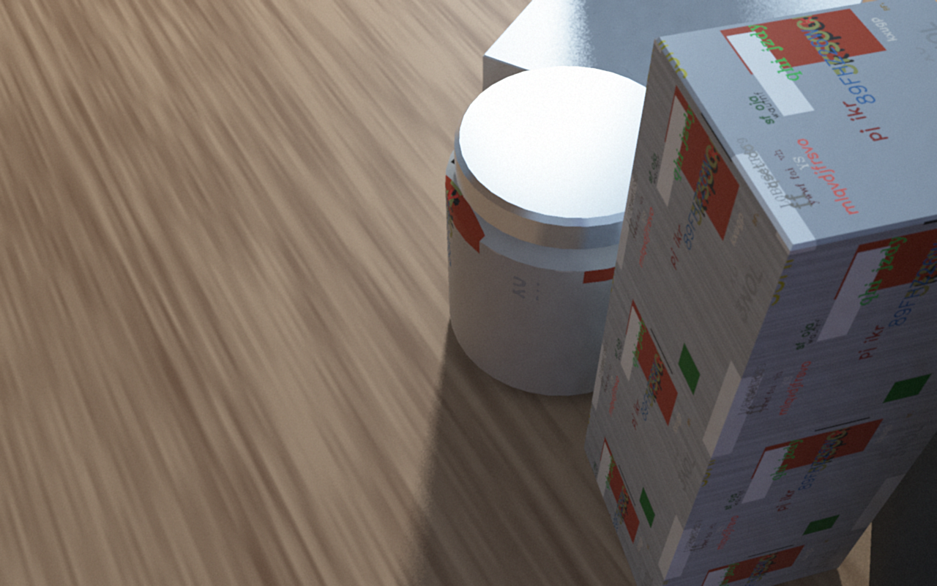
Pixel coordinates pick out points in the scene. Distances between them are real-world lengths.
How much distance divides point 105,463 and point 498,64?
0.26 meters

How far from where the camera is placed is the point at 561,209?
30.9cm

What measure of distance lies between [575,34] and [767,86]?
0.29m

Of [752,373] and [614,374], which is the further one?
[614,374]

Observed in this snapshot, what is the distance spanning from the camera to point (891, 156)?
0.20 metres

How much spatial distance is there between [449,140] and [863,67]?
287 mm

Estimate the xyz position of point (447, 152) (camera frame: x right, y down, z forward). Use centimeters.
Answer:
(-1.0, -7.0, 47.7)

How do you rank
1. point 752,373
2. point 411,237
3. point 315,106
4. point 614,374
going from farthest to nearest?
point 315,106 > point 411,237 > point 614,374 > point 752,373

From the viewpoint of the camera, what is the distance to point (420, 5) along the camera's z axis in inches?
21.92

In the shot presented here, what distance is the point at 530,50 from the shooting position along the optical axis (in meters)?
0.48

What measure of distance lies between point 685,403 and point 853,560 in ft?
0.45

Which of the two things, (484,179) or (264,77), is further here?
(264,77)

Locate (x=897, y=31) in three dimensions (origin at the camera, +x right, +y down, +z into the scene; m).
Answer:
(0.100, -0.061, 0.222)

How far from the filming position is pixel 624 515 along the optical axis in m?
0.33

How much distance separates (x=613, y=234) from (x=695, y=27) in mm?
227

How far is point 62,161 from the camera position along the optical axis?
474mm

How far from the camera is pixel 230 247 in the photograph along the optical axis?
437mm

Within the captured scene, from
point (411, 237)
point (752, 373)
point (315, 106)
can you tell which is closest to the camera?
point (752, 373)

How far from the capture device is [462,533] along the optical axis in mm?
347

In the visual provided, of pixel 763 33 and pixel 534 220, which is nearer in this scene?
pixel 763 33

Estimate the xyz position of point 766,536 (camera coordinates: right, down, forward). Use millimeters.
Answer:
(92, 75, 294)

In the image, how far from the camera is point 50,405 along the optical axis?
1.258 feet
